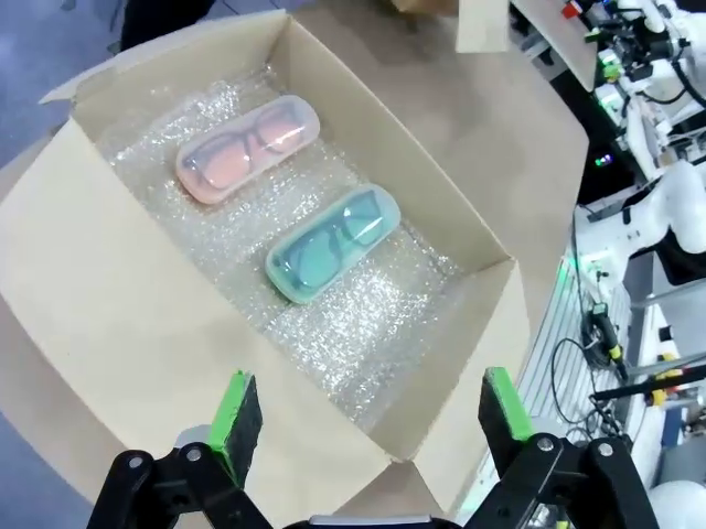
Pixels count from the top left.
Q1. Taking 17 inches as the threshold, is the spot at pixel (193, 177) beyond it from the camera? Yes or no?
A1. No.

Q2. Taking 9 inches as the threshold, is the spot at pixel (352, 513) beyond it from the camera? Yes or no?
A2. Yes.

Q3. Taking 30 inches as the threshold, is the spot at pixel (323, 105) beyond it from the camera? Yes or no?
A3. No.

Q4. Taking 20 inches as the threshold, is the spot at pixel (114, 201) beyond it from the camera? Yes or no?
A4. No.

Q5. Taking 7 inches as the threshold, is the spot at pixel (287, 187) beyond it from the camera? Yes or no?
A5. Yes.

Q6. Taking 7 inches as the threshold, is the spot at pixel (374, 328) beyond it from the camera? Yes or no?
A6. Yes.

